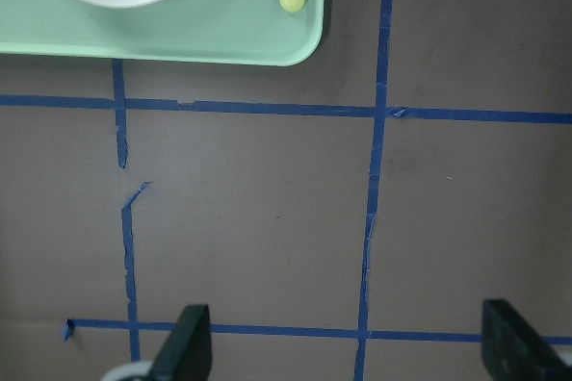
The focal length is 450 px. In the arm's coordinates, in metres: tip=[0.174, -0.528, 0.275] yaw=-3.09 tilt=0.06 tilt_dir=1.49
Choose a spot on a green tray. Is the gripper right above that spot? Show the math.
Green tray: at (227, 19)
Spot straight below the gripper: (327, 163)
Gap right in the picture ≈ -0.087 m
Gap up in the picture ≈ 0.136 m
Picture right, in the arm's axes = (cos(yaw), sin(yaw)) = (cos(-3.09), sin(-3.09)) = (-0.999, -0.052)
Picture up, in the arm's axes = (-sin(yaw), cos(yaw)) = (0.052, -0.999)
Move = gap right × picture right + gap up × picture up = -0.087 × (-0.999, -0.052) + 0.136 × (0.052, -0.999) = (0.094, -0.131) m
New position = tip + move = (0.174, -0.528) + (0.094, -0.131) = (0.268, -0.659) m
Length of the move = √(0.094² + (-0.131)²) = 0.161 m
Lined up (within 0.02 m)? 0.161 ≥ 0.02, so no
